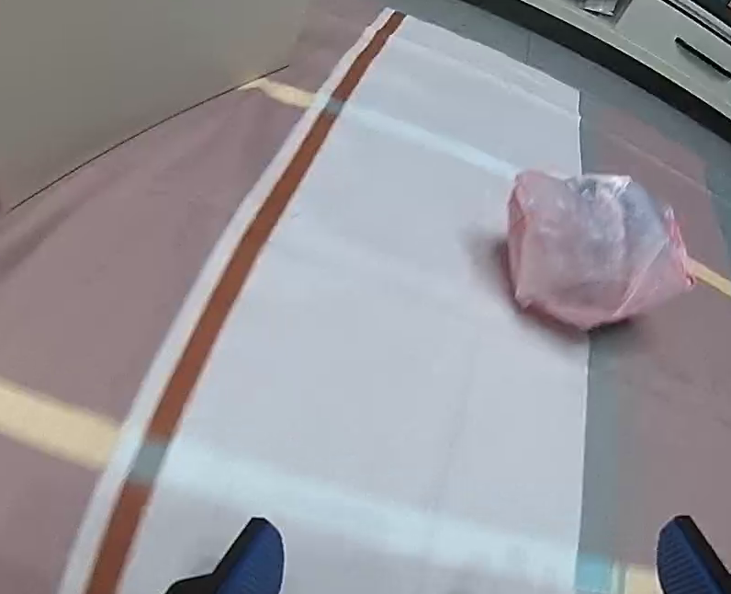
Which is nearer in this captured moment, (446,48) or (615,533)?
(615,533)

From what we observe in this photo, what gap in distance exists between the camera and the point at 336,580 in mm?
154

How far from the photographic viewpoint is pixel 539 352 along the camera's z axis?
0.229 m

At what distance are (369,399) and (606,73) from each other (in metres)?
1.763

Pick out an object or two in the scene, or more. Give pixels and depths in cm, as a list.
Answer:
- crumpled pink translucent plastic bag (593,255): 20.8 cm

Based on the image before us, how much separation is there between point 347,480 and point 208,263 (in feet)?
0.321

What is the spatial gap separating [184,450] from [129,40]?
16.5cm

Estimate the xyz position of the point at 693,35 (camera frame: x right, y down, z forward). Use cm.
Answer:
(95.5, -85.9, 140.7)

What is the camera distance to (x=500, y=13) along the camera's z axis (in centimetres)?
159.5

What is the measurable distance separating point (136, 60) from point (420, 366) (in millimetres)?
179

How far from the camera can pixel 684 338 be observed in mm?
265

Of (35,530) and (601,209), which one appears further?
(601,209)

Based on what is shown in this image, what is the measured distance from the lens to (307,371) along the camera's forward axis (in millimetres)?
196

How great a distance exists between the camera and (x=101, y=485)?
153mm

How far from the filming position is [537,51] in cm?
151.9

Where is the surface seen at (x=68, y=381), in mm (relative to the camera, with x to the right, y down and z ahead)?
(-101, 24, 170)

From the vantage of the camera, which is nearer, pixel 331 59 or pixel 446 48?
pixel 331 59

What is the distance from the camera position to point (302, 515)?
0.538ft
